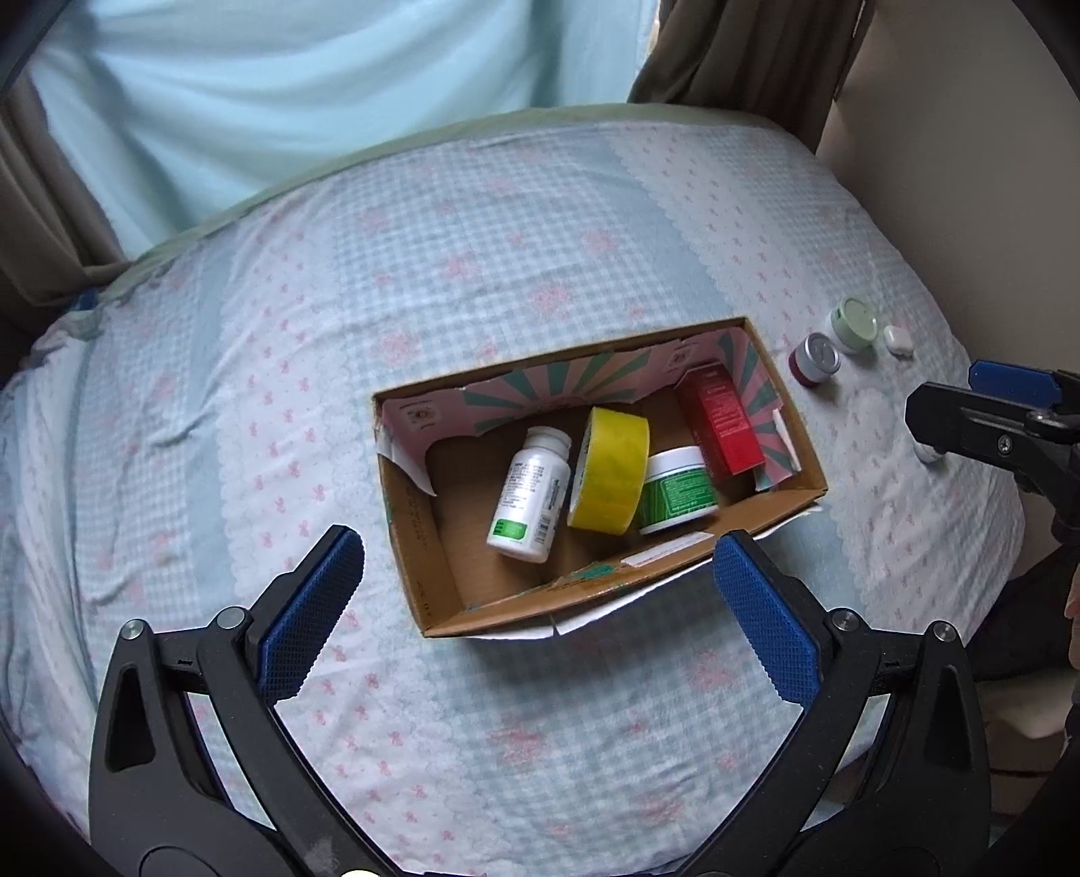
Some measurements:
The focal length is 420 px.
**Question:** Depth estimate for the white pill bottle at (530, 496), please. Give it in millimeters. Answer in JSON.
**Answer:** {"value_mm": 310}

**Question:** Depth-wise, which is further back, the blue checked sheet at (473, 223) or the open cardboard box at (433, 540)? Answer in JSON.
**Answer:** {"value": "blue checked sheet"}

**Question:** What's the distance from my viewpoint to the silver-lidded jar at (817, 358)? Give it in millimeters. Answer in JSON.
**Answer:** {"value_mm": 382}

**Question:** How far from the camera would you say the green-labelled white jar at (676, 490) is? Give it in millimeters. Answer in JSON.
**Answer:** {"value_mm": 299}

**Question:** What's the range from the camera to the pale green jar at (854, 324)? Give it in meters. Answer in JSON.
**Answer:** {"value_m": 0.401}

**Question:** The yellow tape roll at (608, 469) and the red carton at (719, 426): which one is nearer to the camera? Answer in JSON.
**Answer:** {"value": "yellow tape roll"}

